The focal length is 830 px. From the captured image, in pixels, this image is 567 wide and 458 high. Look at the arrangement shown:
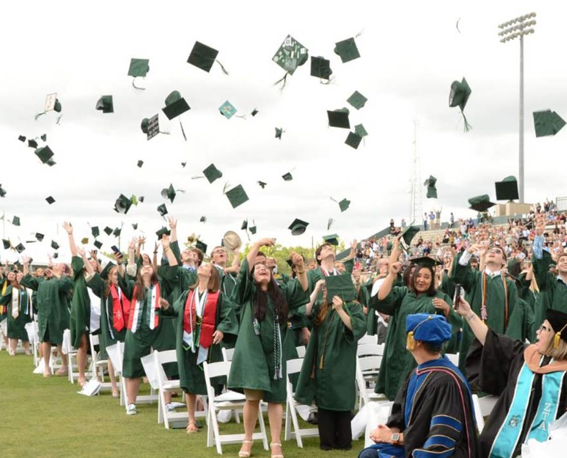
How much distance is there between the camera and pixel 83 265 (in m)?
12.7

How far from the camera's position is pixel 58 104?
13808mm

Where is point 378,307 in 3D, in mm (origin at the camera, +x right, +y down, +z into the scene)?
(917, 757, 8071)

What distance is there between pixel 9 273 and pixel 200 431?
12.4 m

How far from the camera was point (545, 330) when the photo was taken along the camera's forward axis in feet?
17.3

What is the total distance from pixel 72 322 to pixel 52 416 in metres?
3.17

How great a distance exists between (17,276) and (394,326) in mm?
13379

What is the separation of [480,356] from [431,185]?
6.98m

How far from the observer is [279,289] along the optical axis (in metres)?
7.99

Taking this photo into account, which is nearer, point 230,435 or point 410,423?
point 410,423

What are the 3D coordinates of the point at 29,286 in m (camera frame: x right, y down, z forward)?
(-5.36, 1.22, 17.51)

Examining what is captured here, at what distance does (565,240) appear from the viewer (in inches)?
1095

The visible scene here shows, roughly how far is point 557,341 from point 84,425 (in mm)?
6121

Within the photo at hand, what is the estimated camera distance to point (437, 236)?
4160 cm

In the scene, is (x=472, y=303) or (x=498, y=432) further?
(x=472, y=303)

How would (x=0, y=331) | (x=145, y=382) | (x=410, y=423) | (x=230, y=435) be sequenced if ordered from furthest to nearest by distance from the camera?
1. (x=0, y=331)
2. (x=145, y=382)
3. (x=230, y=435)
4. (x=410, y=423)

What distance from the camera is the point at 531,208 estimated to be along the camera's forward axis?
38.2 metres

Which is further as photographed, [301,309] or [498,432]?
[301,309]

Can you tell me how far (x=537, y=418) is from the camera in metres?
5.16

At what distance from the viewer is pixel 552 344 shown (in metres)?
5.24

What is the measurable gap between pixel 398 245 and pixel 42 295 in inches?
374

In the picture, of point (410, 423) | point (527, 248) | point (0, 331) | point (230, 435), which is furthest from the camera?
point (527, 248)

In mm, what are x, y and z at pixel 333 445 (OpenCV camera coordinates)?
(496, 2137, 8229)
